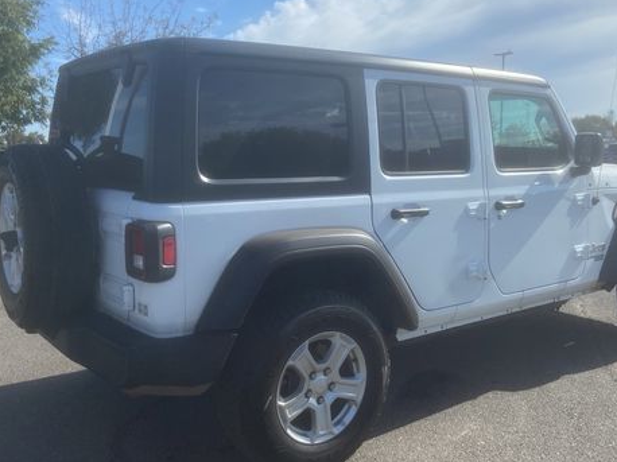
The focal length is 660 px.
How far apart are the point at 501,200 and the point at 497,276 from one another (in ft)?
1.56

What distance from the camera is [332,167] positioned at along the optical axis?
132 inches

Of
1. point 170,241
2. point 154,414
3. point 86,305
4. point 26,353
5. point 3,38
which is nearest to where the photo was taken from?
point 170,241

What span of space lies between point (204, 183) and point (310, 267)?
2.24ft

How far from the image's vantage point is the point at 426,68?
12.3ft

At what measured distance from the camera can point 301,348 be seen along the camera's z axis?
3.15 meters

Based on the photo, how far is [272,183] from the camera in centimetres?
312

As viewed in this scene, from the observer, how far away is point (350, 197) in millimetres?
3360

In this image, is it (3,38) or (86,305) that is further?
(3,38)

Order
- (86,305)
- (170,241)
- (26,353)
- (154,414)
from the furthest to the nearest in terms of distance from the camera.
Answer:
(26,353), (154,414), (86,305), (170,241)

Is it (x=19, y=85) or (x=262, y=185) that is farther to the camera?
(x=19, y=85)

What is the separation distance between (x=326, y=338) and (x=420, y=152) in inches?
47.1

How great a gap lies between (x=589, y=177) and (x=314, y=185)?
2.39 meters

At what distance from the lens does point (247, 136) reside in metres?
3.10

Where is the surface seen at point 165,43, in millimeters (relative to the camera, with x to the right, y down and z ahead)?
(-638, -835, 2940)

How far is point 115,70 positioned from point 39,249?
102cm

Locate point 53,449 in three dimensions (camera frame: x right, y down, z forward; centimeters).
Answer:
(-135, 116, 361)

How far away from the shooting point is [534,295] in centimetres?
428

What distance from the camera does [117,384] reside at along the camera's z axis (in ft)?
9.61

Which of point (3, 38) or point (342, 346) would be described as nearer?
point (342, 346)

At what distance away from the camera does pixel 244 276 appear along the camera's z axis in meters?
2.93

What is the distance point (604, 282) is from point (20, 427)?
401 cm

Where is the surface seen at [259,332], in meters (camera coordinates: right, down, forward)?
(-0.22, 0.46, 3.02)
